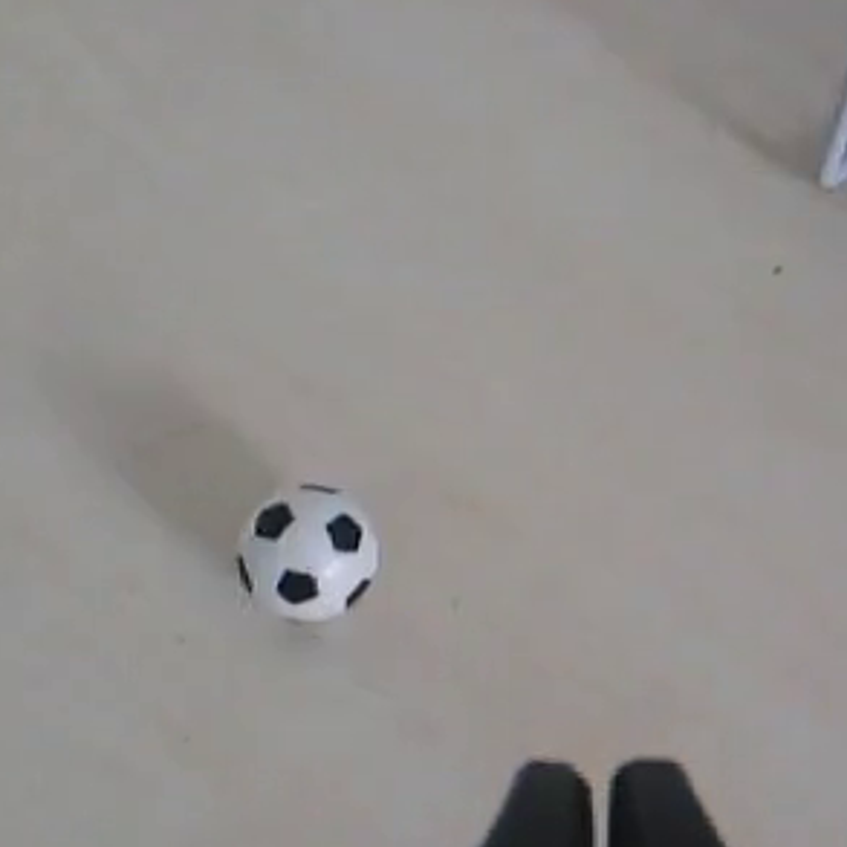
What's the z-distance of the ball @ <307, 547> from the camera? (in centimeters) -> Its depth is about 35.2 centimeters.
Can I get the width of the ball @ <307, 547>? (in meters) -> roughly 0.033 meters
